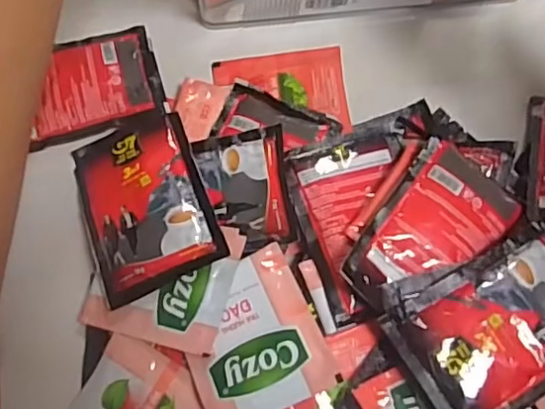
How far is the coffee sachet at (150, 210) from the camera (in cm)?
30.9
